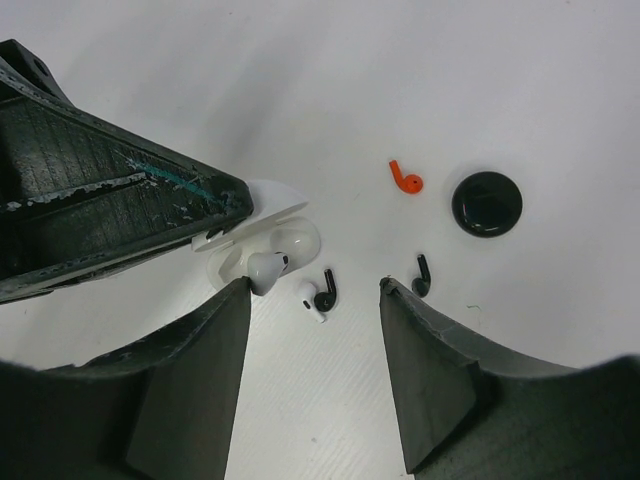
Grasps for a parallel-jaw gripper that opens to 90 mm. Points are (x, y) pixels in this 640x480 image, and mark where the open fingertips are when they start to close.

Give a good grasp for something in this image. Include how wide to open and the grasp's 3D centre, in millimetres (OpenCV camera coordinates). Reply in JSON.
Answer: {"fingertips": [[459, 167], [508, 247]], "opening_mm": 70, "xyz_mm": [123, -26, 293]}

